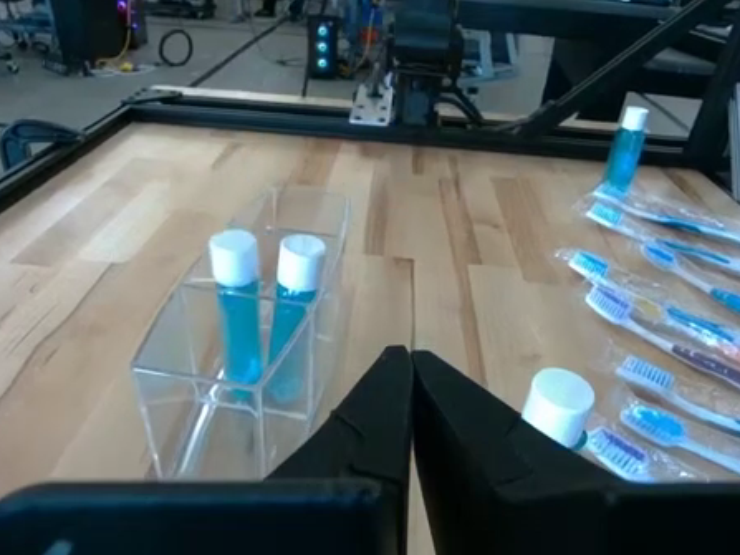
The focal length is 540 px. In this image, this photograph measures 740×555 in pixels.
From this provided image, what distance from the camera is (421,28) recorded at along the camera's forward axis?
0.598 m

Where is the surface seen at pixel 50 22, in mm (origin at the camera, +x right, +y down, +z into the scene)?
(-2008, -1602, 3295)

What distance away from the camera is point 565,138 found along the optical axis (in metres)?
0.705

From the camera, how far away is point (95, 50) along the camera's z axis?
339.8 cm

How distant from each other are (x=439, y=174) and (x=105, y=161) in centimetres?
37.4

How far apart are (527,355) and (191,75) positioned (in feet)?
11.786

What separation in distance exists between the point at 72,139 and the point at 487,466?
0.630m

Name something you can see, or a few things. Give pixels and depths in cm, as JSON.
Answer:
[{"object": "station", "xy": [247, 363], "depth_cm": 29.5}]

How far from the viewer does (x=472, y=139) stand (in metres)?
0.694

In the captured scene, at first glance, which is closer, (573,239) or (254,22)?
(573,239)

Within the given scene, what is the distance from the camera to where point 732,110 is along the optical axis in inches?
24.93

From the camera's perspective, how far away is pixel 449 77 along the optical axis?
0.660 metres

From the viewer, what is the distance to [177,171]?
57.5cm

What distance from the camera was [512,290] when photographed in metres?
0.426

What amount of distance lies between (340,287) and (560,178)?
356mm

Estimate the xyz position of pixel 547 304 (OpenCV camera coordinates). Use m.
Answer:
(0.135, 0.020, 0.413)

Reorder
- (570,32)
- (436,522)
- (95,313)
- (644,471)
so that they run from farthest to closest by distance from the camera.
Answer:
(570,32) > (95,313) > (644,471) > (436,522)

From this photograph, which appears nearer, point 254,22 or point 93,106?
point 93,106
